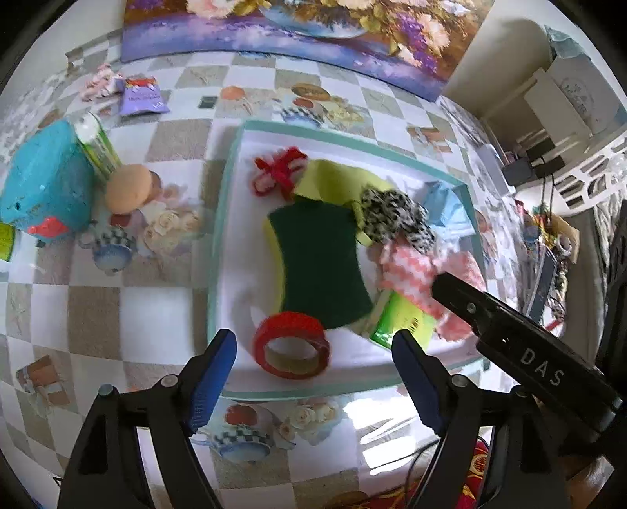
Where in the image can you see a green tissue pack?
[403,323]

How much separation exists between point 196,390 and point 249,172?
0.192 meters

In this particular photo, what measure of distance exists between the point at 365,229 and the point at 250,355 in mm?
143

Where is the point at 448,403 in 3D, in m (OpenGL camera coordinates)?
(0.045, -0.044, -0.061)

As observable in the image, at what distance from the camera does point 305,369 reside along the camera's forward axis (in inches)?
6.64

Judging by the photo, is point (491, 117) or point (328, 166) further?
point (491, 117)

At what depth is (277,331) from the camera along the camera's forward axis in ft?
0.482

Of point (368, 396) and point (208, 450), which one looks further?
point (368, 396)

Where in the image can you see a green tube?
[98,145]

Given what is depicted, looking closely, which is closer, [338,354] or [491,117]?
[338,354]

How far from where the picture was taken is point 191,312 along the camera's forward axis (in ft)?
0.558

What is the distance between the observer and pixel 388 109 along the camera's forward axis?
0.296 m

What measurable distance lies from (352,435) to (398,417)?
0.177 feet

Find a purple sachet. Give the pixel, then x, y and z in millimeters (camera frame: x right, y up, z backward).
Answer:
(142,98), at (-186, 188, -162)

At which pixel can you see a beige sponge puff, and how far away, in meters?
(127, 188), 0.160 meters

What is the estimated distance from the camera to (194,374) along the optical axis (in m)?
0.073

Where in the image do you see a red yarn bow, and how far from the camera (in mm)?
[280,172], 188 mm

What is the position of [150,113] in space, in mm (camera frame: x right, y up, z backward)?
(-190, 182, -188)

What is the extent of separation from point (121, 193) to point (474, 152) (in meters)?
0.567

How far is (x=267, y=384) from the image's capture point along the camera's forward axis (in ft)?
0.569

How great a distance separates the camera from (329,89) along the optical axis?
27.0cm

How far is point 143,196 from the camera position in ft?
0.554

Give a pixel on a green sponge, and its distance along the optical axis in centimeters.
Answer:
(319,266), 17.3 centimeters
